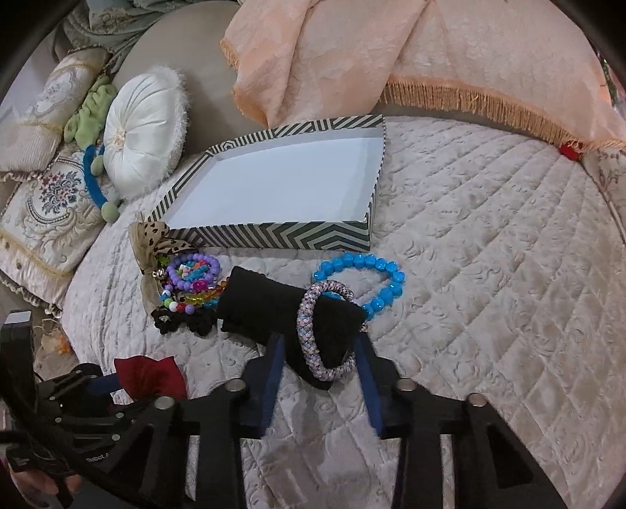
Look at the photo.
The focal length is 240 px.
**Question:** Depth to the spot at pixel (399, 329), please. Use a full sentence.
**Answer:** The spot at pixel (399, 329) lies at roughly 15.2 centimetres from the camera.

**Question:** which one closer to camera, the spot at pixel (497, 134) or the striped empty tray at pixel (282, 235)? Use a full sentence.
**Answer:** The nearer to the camera, of the spot at pixel (497, 134) and the striped empty tray at pixel (282, 235), is the striped empty tray at pixel (282, 235).

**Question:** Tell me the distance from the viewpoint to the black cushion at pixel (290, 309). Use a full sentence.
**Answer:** The range from the camera to the black cushion at pixel (290, 309) is 13.8 centimetres.

